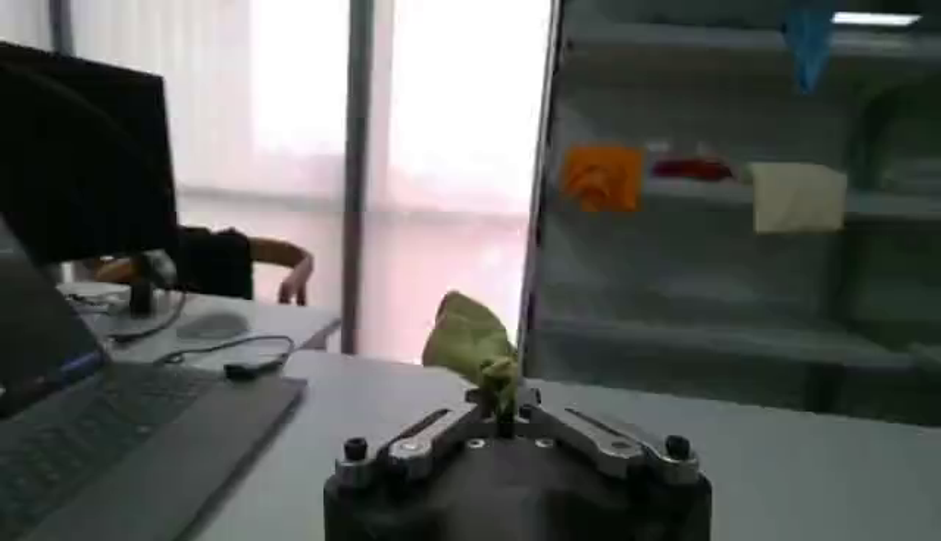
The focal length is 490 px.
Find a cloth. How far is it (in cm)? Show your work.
Position in the image: (799, 188)
Edge pixels: (755, 198), (844, 198)
Span in the image = 844 - 755 = 89 px
Real span ~ 19.8 cm
Distance = focal length * real span / span in the image = 490 * 19.8 / 89 = 109.0 cm
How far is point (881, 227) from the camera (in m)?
1.341
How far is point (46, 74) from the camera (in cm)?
74.7
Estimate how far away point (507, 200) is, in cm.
173.0
